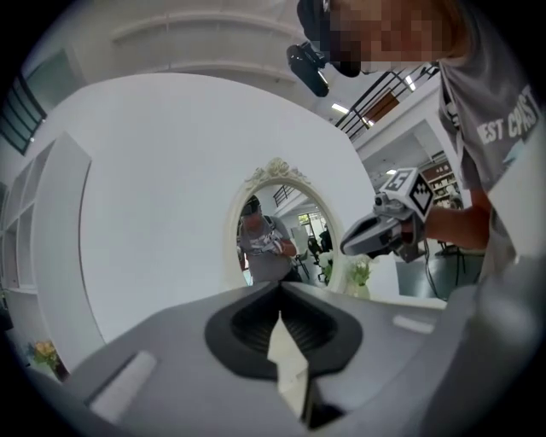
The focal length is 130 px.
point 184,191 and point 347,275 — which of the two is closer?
point 184,191

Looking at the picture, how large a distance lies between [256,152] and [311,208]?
0.37 meters

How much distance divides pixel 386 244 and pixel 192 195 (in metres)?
0.54

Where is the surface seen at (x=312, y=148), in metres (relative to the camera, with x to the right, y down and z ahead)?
(0.226, -0.415, 0.689)

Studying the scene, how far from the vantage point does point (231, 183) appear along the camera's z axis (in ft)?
1.51

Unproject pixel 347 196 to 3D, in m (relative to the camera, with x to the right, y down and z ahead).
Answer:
(0.441, -0.135, 0.709)

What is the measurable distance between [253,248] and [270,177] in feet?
0.95

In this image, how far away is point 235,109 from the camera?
1.823ft

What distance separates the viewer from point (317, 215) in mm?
628

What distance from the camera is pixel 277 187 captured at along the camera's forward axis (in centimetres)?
55.2

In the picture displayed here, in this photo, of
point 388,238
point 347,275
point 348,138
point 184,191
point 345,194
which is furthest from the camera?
point 348,138

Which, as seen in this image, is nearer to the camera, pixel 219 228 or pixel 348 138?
pixel 219 228

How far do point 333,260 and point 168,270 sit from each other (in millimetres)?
702

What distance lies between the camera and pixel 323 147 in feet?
2.46

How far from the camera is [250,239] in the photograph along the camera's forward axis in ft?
1.54

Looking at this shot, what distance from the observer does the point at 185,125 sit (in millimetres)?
449

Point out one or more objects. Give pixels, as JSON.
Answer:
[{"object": "oval mirror", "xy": [273, 230]}]

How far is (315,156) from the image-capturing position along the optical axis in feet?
2.22
